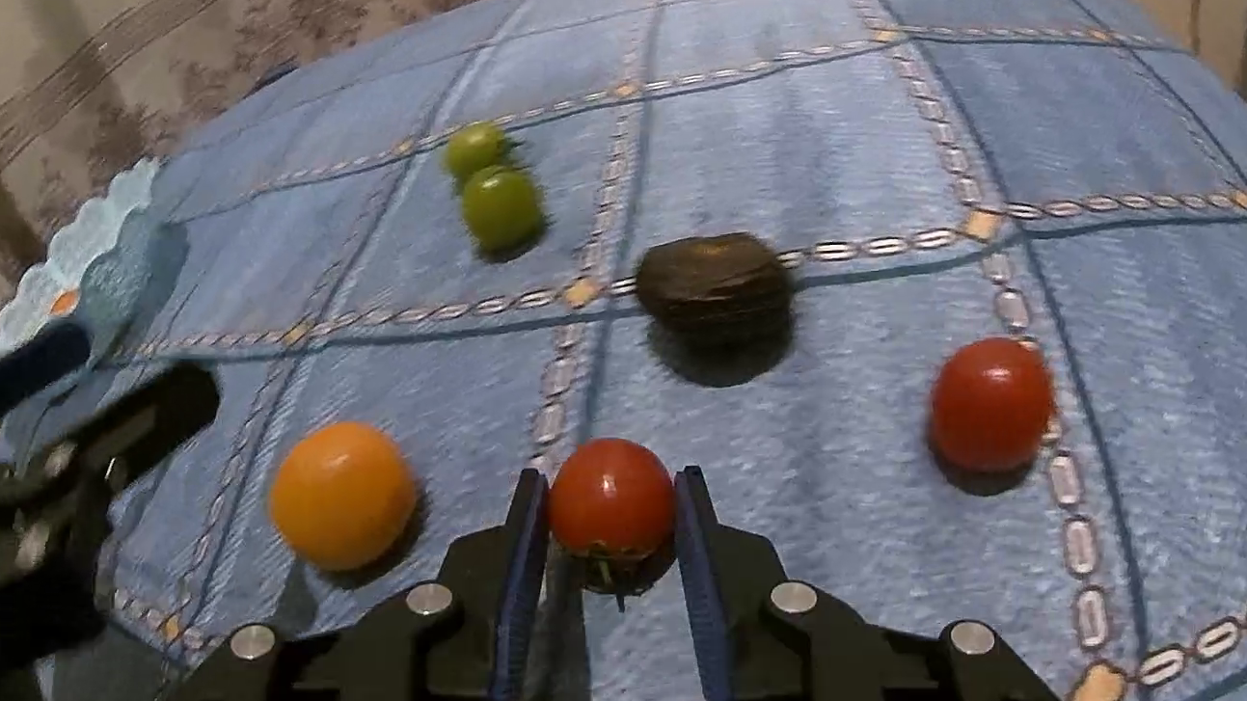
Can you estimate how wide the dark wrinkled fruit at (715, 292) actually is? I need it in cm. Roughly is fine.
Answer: About 4 cm across.
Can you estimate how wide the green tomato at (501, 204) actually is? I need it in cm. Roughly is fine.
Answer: About 3 cm across.
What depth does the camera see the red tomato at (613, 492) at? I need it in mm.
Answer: It's 112 mm away.
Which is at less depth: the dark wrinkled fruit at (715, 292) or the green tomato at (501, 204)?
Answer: Should be the dark wrinkled fruit.
